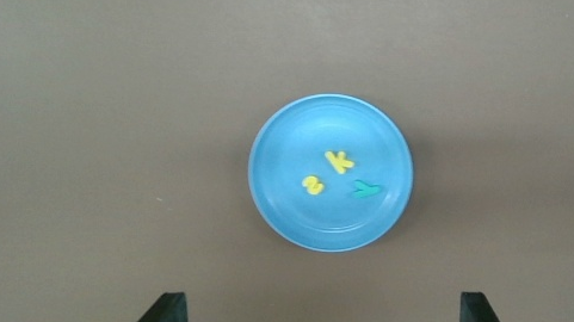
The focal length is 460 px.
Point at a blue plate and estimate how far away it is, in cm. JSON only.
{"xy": [331, 171], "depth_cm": 57.9}
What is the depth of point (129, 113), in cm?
57.8
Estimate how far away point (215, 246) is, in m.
0.601
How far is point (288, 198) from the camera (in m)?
0.581
